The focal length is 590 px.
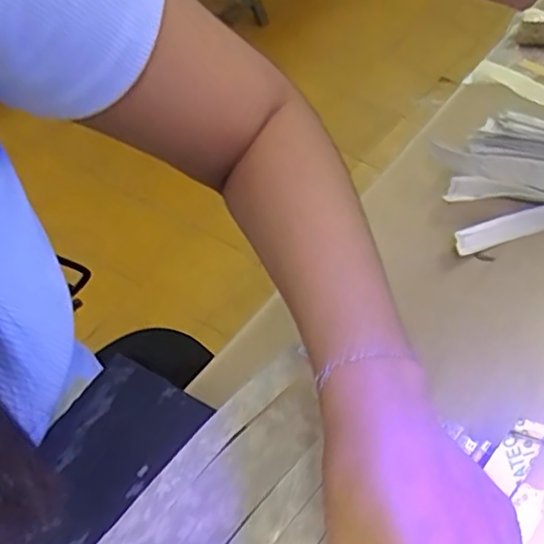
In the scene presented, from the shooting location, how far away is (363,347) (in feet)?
0.841

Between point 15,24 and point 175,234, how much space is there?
1.287m

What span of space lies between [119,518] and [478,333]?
25.2 cm

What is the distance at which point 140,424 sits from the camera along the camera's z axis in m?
0.343

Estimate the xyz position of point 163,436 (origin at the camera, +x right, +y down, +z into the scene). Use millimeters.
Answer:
(-58, 92, 335)

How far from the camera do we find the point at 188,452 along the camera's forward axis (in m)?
0.325

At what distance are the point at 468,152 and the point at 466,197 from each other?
34mm

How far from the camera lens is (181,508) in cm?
30.4

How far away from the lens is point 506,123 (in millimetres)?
458

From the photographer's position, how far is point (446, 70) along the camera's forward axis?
192.4cm

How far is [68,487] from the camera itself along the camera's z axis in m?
0.327

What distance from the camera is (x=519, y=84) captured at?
1.734 feet

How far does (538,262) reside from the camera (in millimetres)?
412

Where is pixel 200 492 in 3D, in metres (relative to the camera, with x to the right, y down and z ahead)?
(-0.037, 0.115, 0.306)

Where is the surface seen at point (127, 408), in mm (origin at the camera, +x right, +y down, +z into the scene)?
(-80, 80, 352)

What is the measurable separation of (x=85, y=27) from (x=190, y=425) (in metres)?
0.193
